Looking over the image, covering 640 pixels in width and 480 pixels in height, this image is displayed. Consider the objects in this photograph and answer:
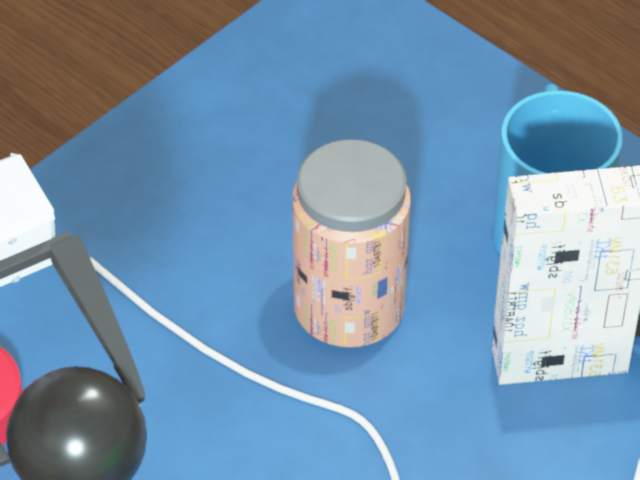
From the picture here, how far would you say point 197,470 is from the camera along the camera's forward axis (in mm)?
1496

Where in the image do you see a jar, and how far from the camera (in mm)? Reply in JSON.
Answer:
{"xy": [350, 243], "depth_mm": 1468}

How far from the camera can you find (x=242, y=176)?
1.665 metres

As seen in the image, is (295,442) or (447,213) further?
(447,213)

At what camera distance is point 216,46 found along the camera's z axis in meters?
1.753

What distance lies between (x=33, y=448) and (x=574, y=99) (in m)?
0.659

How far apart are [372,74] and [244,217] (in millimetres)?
176

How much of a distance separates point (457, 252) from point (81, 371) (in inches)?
24.17

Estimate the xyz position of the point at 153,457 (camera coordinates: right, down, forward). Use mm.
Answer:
(-113, 147, 1502)

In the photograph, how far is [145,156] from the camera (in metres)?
1.678

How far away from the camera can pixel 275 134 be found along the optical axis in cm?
169.3

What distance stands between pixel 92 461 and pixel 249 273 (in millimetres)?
589

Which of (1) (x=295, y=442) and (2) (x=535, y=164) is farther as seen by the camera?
(2) (x=535, y=164)

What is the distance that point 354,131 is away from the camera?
1695mm

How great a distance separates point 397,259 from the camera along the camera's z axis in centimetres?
150.6

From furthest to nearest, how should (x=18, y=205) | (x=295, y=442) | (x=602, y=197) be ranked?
(x=295, y=442), (x=602, y=197), (x=18, y=205)

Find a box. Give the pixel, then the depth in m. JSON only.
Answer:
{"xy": [568, 275], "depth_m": 1.456}

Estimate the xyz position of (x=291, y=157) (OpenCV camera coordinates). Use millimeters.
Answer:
(-22, -62, 1678)

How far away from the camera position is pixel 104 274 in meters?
1.599
